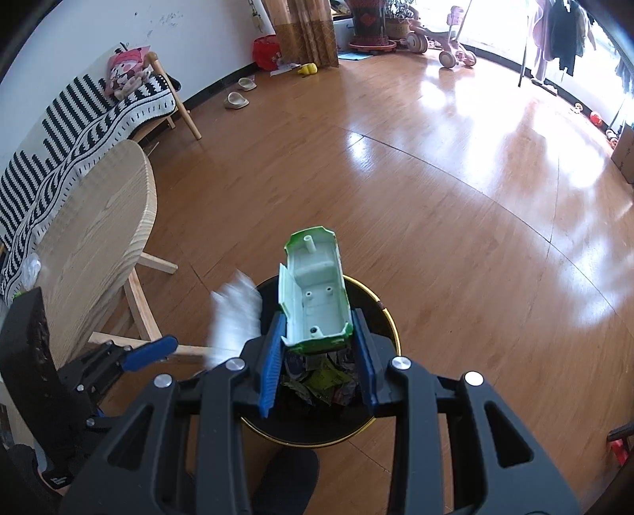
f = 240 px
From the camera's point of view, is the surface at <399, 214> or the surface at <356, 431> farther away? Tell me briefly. It would be the surface at <399, 214>.
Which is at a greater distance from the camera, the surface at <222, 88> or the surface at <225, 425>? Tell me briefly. The surface at <222, 88>, by depth.
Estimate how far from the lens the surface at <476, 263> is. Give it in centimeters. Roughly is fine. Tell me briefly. Maybe 55 cm.
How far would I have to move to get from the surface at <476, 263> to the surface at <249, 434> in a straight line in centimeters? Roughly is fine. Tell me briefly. Roughly 72 cm.
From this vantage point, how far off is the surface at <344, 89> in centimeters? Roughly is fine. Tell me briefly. Looks like 114 cm.
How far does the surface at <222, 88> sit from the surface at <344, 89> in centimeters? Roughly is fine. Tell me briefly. Approximately 121 cm.
